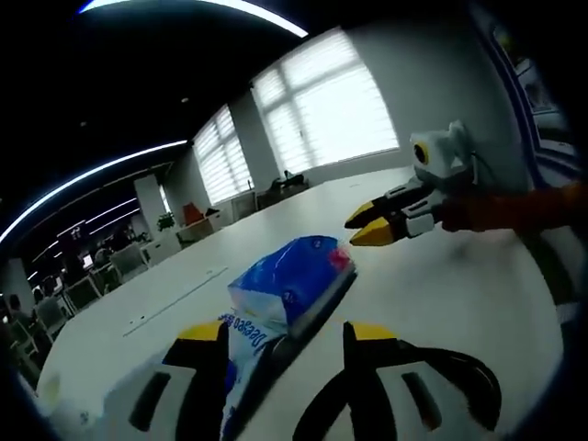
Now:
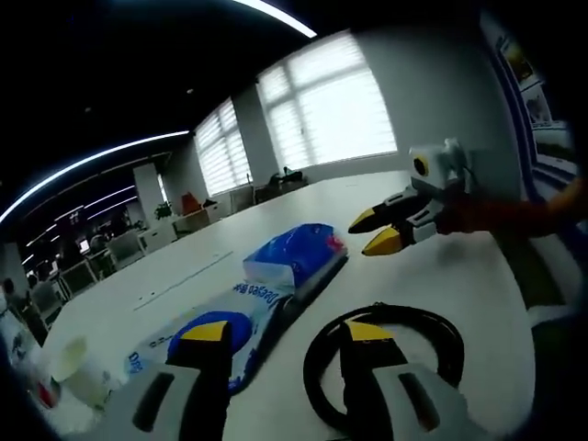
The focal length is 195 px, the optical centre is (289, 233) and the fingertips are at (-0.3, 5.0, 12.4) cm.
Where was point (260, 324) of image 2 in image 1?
[244, 372]
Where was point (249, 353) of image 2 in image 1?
[229, 410]
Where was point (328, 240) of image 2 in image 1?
[331, 255]
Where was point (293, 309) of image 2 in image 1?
[287, 349]
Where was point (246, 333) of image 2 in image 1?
[230, 379]
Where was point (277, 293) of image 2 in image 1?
[265, 334]
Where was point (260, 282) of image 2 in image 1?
[248, 314]
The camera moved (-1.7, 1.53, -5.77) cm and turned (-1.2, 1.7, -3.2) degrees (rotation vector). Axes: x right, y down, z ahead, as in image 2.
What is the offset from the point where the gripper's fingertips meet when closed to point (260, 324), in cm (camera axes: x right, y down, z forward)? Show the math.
Match in image 1: (244, 372)
Lens distortion: too large to triangulate
Depth by eye ~ 18.7 cm
Right of the camera ~ -3.1 cm
Down from the camera ~ 9.6 cm
Offset = (right, down, depth) - fingertips = (-3.1, 9.6, 18.7) - (-0.3, 5.0, 12.4) = (-2.8, 4.6, 6.3) cm
Would closing now pinch that exact spot? no
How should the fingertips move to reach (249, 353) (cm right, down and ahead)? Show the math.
Match in image 1: (229, 410)
Lens distortion: too large to triangulate
Depth by eye ~ 15.4 cm
Right of the camera ~ -3.8 cm
Down from the camera ~ 11.2 cm
Offset = (right, down, depth) - fingertips = (-3.8, 11.2, 15.4) - (-0.3, 5.0, 12.4) = (-3.5, 6.2, 3.0) cm
Would closing now pinch that exact spot? no
